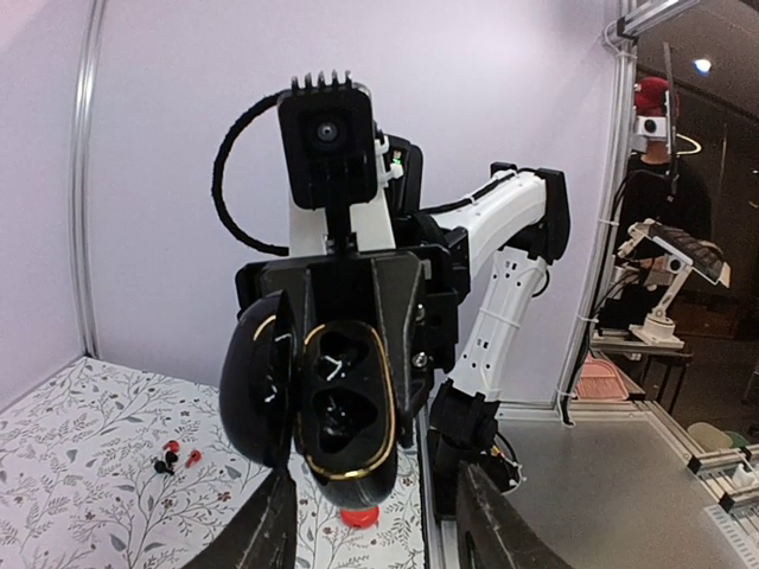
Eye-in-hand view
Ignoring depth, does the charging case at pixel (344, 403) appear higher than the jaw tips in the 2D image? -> Yes.
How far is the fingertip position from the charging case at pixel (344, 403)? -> 23 mm.
